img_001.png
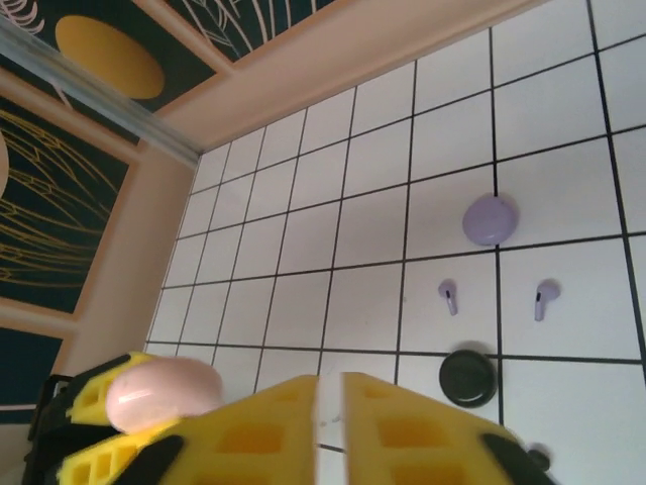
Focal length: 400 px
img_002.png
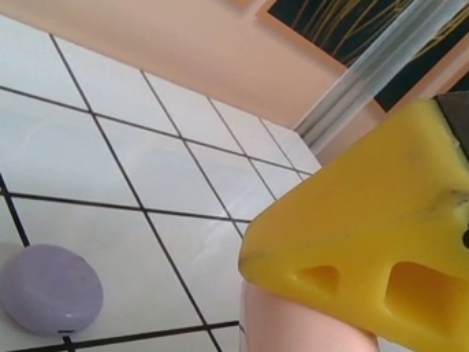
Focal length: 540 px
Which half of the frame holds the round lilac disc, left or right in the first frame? right
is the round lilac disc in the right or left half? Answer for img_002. left
